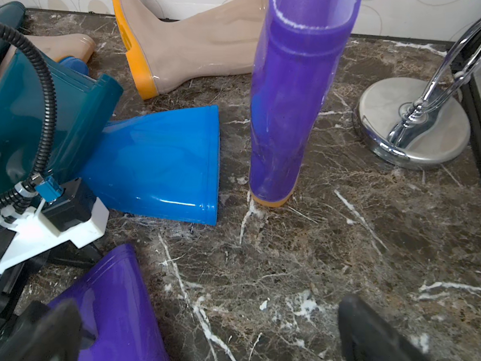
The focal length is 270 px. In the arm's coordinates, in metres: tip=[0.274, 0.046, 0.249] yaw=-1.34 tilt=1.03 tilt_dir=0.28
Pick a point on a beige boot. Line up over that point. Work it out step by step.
Beige boot: at (203, 45)
Spot straight below the gripper: (228, 333)
Gap right in the picture ~ -0.027 m
Gap up in the picture ~ 0.382 m
Picture right, in the arm's axes = (cos(yaw), sin(yaw)) = (cos(-1.34), sin(-1.34)) = (0.229, -0.973)
Picture up, in the arm's axes = (-sin(yaw), cos(yaw)) = (0.973, 0.229)
Move = gap right * picture right + gap up * picture up = -0.027 * (0.229, -0.973) + 0.382 * (0.973, 0.229) = (0.366, 0.114) m
Target = tip + move = (0.274, 0.046) + (0.366, 0.114) = (0.640, 0.160) m
Distance to move = sqrt(0.366**2 + 0.114**2) = 0.383 m
Lined up already (within 0.02 m)? 0.383 >= 0.02, so no
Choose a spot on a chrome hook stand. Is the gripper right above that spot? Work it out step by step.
Chrome hook stand: at (413, 121)
Spot straight below the gripper: (228, 333)
Gap right in the picture ~ 0.267 m
Gap up in the picture ~ 0.234 m
Picture right, in the arm's axes = (cos(yaw), sin(yaw)) = (cos(-1.34), sin(-1.34)) = (0.229, -0.973)
Picture up, in the arm's axes = (-sin(yaw), cos(yaw)) = (0.973, 0.229)
Move = gap right * picture right + gap up * picture up = 0.267 * (0.229, -0.973) + 0.234 * (0.973, 0.229) = (0.289, -0.206) m
Target = tip + move = (0.274, 0.046) + (0.289, -0.206) = (0.563, -0.160) m
Distance to move = sqrt(0.289**2 + (-0.206)**2) = 0.355 m
Lined up (within 0.02 m)? 0.355 >= 0.02, so no
